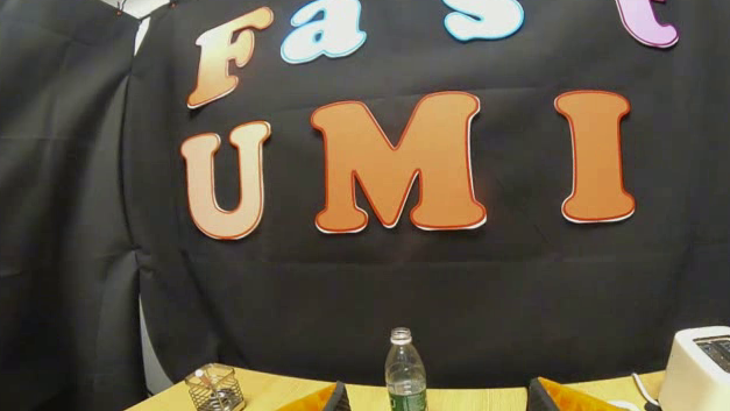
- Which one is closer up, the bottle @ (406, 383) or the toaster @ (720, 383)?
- the toaster
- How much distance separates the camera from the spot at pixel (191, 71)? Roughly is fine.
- about 98 cm
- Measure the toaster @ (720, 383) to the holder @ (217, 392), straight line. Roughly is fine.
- about 81 cm
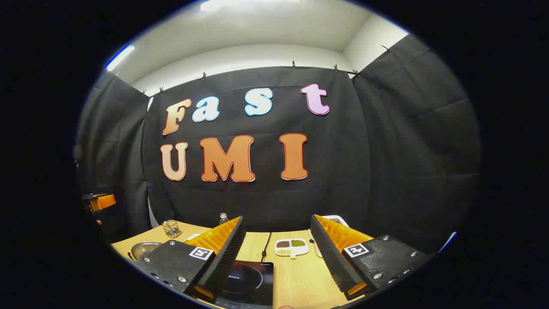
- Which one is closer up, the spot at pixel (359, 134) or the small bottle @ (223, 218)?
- the small bottle @ (223, 218)
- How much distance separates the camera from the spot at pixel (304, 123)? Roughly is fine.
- about 83 cm
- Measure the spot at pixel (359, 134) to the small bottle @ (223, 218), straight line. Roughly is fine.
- about 100 cm
